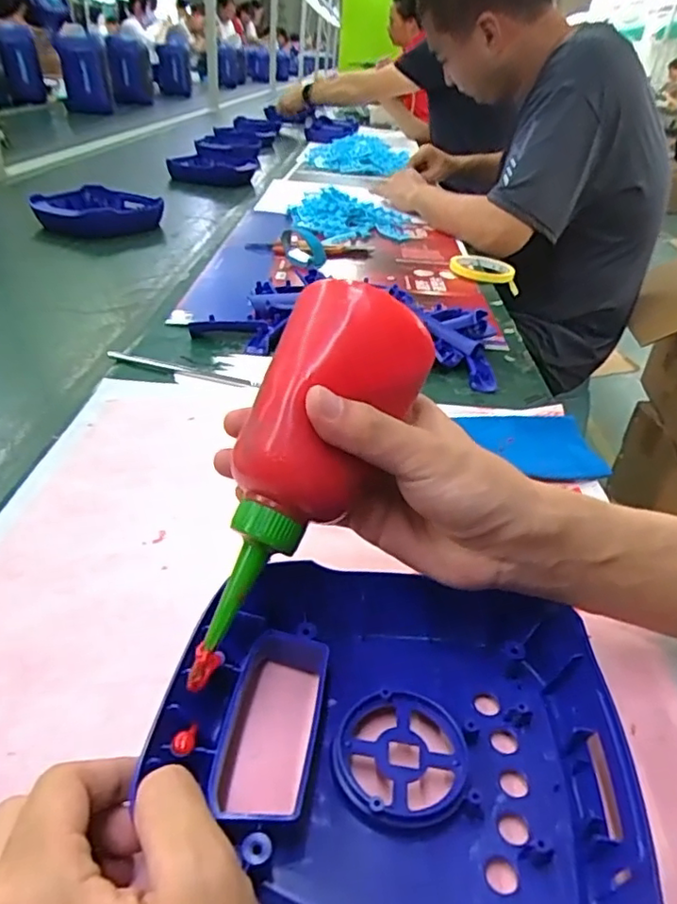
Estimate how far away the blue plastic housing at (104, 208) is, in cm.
99.1
